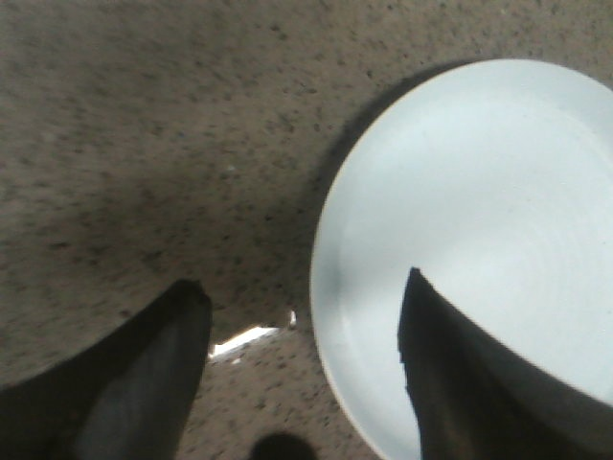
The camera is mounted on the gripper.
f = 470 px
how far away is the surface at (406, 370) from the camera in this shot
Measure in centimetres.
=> It's about 11.6 cm away.
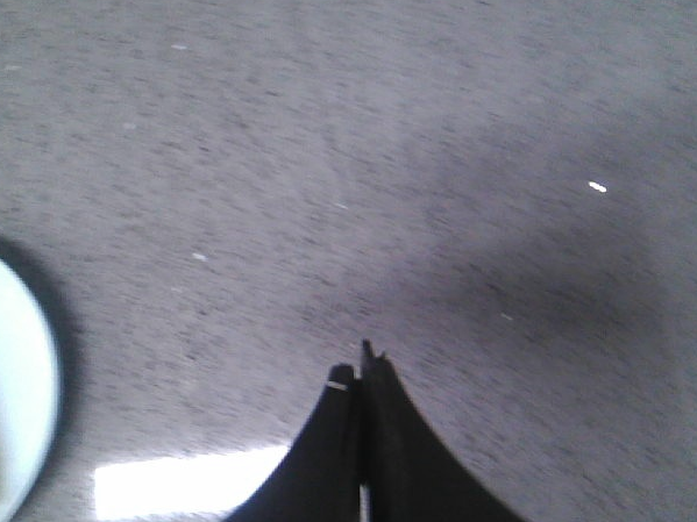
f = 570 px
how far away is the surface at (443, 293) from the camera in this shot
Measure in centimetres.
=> It's about 31.0 cm away.
